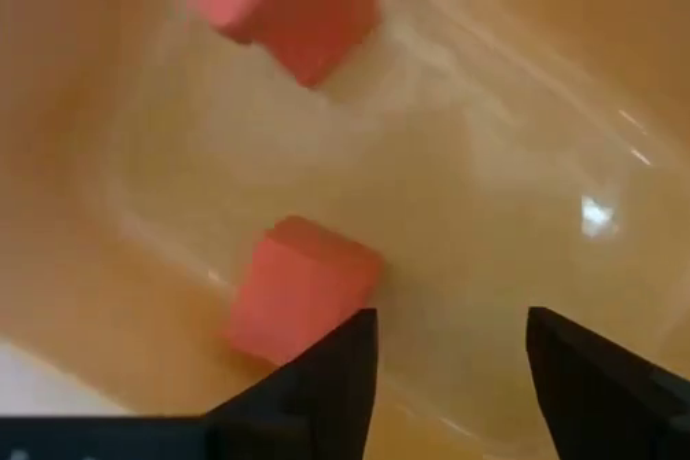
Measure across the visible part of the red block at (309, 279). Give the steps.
Physical size ~ 4.0 cm
Opposite edges: (272, 361), (331, 231)
Size in pixels = sqrt((331 - 272)**2 + (361 - 231)**2) = 143 px
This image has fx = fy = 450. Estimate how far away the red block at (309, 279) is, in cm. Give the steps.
Distance from the camera = focal length * physical size / size in pixels = 450 * 4.0 / 143 = 12.6 cm
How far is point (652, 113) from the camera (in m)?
0.123
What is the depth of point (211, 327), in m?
0.131
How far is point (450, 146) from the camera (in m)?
0.128
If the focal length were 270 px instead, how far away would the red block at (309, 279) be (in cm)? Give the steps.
Distance from the camera = focal length * physical size / size in pixels = 270 * 4.0 / 143 = 7.6 cm
